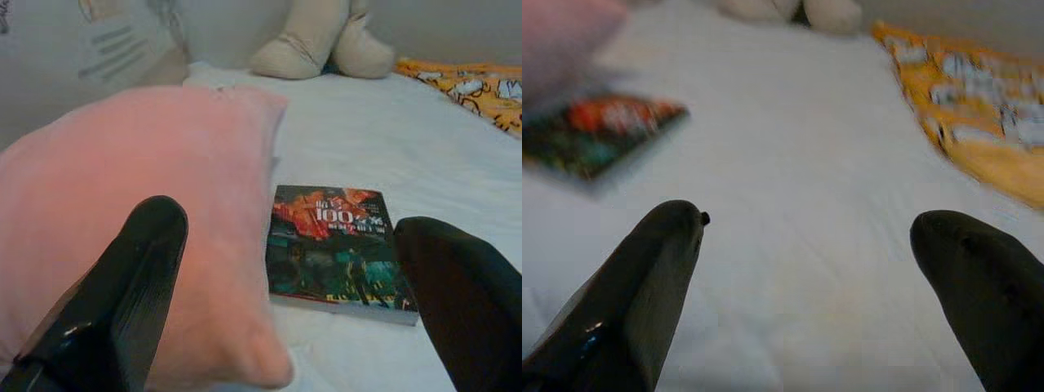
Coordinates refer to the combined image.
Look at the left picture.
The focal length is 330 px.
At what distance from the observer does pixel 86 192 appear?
0.199 meters

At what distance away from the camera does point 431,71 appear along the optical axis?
112.6 cm

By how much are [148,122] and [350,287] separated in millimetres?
227

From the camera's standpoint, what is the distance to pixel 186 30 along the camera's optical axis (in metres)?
1.117

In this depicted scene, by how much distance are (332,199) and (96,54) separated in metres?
0.456

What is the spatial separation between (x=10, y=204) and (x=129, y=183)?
0.211 ft

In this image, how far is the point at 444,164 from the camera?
551 mm

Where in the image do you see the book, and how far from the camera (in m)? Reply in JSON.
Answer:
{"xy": [338, 246], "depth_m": 0.345}

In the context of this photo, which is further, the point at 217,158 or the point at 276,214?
the point at 276,214

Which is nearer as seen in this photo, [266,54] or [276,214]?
[276,214]

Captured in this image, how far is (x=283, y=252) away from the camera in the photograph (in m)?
0.337

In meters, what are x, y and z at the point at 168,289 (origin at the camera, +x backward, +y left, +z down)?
(-0.087, 0.025, 0.024)

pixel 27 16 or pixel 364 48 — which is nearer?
pixel 27 16

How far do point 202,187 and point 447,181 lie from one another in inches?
16.43

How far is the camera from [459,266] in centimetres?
7.4

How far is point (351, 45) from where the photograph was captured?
3.401 feet

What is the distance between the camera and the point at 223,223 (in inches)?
8.57

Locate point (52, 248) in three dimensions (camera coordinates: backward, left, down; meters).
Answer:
(-0.176, 0.112, 0.028)
